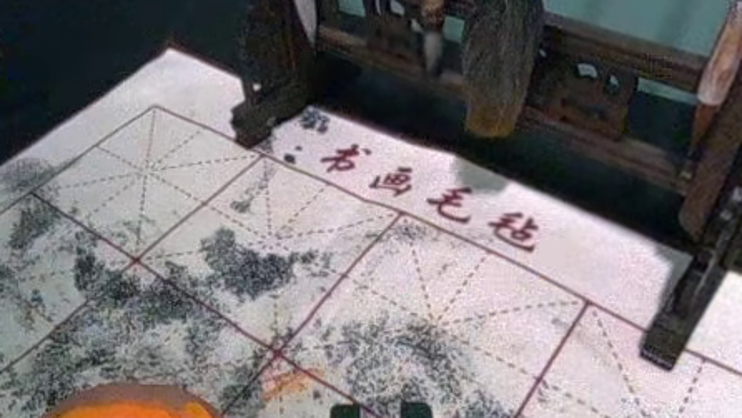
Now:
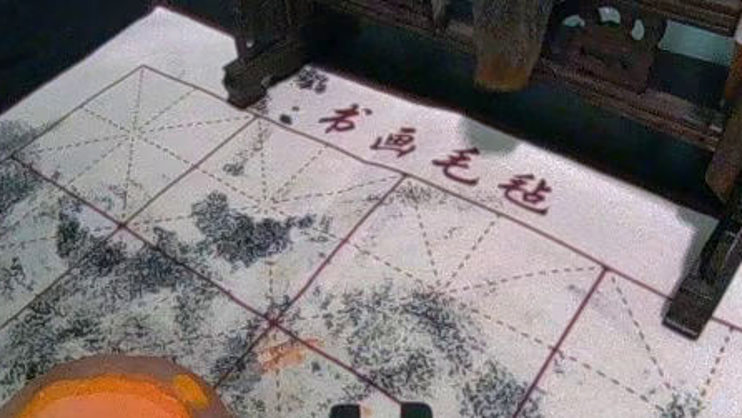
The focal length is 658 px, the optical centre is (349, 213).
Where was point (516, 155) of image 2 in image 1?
[506, 194]
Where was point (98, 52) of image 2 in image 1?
[113, 92]
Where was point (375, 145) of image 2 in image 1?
[373, 184]
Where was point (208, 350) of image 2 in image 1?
[217, 378]
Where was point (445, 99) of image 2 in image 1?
[439, 140]
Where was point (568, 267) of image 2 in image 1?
[552, 301]
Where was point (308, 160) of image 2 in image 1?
[310, 198]
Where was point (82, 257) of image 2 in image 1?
[98, 290]
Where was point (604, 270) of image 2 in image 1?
[586, 304]
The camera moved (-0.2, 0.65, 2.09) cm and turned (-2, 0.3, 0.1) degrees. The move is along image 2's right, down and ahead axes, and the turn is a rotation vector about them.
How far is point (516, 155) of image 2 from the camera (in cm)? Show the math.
Match in image 1: (506, 194)
Lens distortion: small
Corrected for the turn = (506, 194) rotated by (2, -0.3, -0.1) degrees = (503, 171)
Shift in y = 171 − 155 = 16 px
Pixels from centre = 171 − 213 = -42 px
Depth = (focal length × move down − pixels from centre × move ahead) ÷ shift = (658 × 0.65 − (-42) × 2.09) ÷ 16 = (427.7 − (-87.78)) ÷ 16 = 515.48 ÷ 16 = 32.2 cm
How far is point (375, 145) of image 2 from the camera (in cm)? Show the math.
Match in image 1: (373, 184)
Lens distortion: small
Corrected for the turn = (373, 184) rotated by (2, -0.3, -0.1) degrees = (370, 161)
Shift in y = 161 − 145 = 16 px
Pixels from centre = 161 − 213 = -52 px
Depth = (focal length × move down − pixels from centre × move ahead) ÷ shift = (658 × 0.65 − (-52) × 2.09) ÷ 16 = (427.7 − (-108.68)) ÷ 16 = 536.38 ÷ 16 = 33.5 cm
